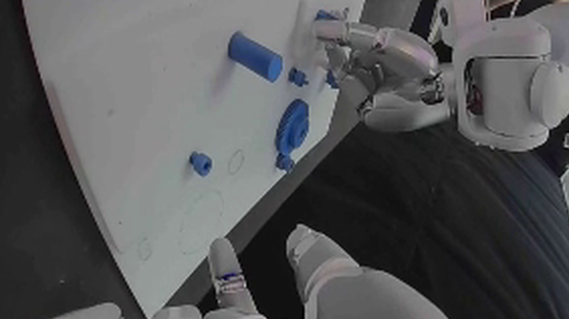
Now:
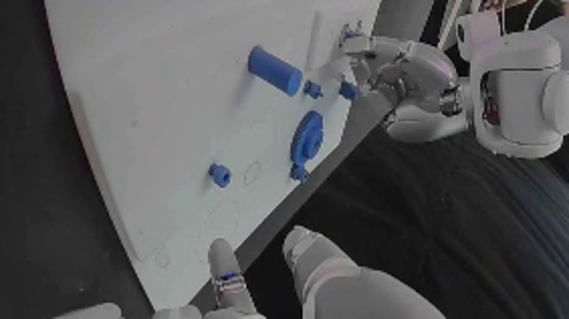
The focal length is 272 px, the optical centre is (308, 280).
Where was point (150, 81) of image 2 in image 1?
[126, 69]
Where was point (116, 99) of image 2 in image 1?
[91, 88]
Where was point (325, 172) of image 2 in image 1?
[313, 162]
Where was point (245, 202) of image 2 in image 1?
[229, 192]
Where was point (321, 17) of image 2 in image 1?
[306, 3]
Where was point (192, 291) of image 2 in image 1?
[176, 284]
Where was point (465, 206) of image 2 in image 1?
[455, 198]
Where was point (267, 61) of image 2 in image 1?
[247, 47]
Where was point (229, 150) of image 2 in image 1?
[210, 138]
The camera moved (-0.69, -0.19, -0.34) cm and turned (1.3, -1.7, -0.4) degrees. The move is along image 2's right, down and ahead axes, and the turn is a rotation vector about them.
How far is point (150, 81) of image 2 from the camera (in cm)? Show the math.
Same point in image 1: (126, 69)
Lens distortion: too large to triangulate
Estimated depth ≈ 11.1 cm
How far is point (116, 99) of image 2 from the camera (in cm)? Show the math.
Same point in image 1: (91, 88)
Lens distortion: too large to triangulate
Estimated depth ≈ 9.9 cm
